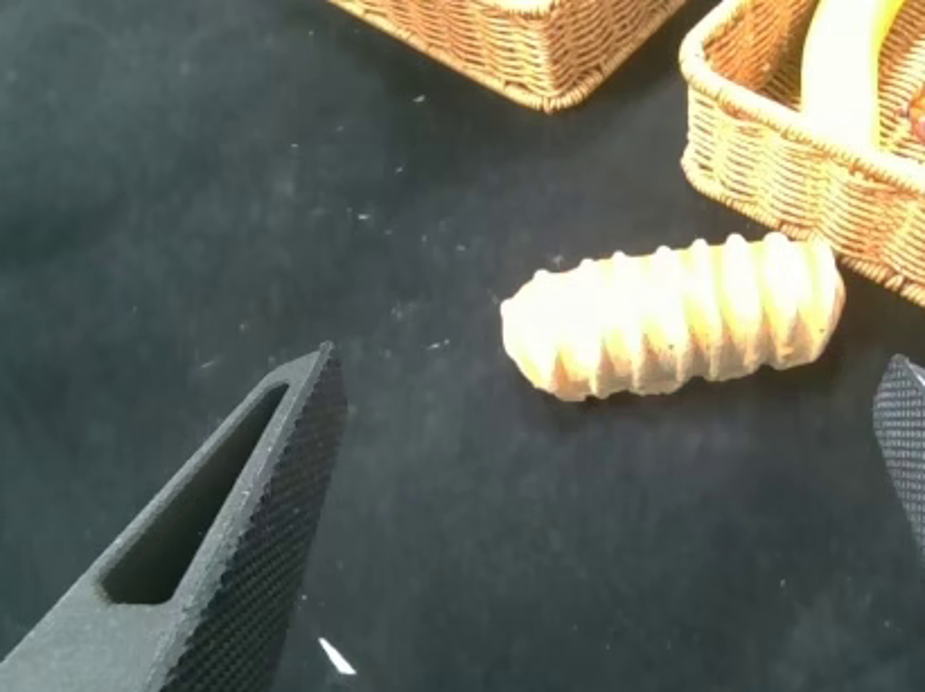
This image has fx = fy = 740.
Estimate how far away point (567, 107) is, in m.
0.411
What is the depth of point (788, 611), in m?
0.273
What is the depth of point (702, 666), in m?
0.270
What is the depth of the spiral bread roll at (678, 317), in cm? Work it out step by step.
Real span ≈ 14.0 cm
Opposite edges: (504, 342), (843, 294)
Span in pixels = √((843 - 504)² + (342 - 294)²) = 342 px
Distance = focal length · real span / span in pixels = 740 · 14.0 / 342 = 30.3 cm
